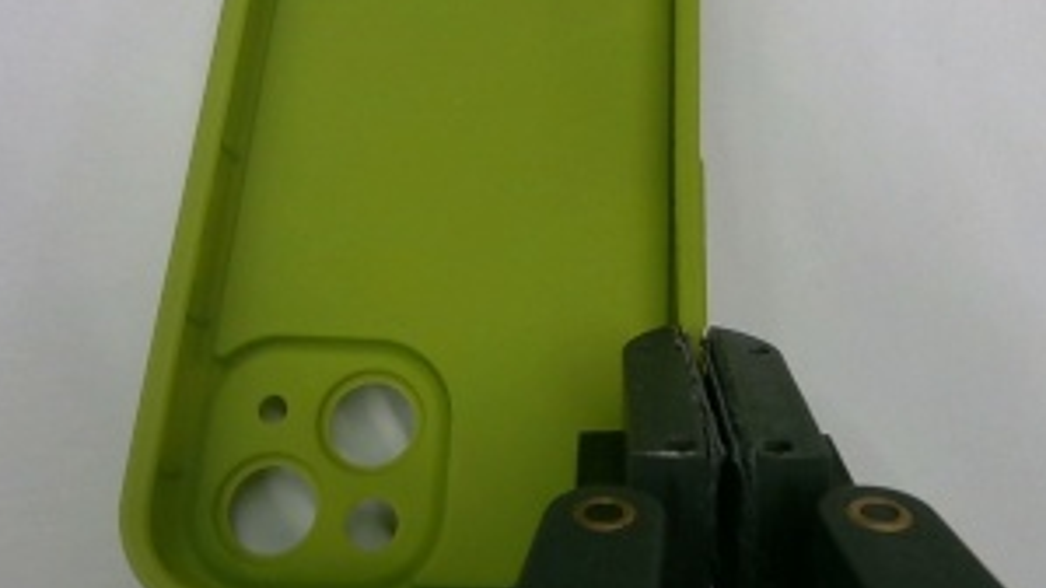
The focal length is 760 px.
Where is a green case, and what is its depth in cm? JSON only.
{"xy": [435, 243], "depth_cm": 11.2}
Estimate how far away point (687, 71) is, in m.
0.122
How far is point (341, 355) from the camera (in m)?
0.106
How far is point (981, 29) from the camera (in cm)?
17.6
